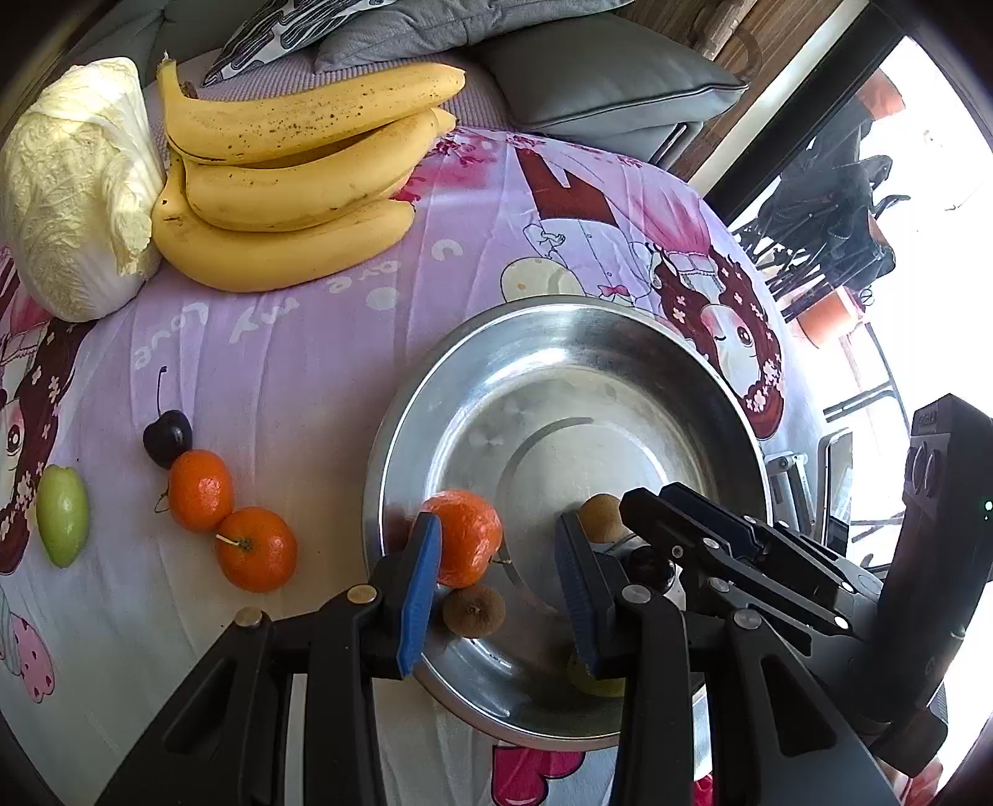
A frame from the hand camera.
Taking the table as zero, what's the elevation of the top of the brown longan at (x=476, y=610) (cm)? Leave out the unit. 1.6
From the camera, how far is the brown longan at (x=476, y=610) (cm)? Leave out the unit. 14.3
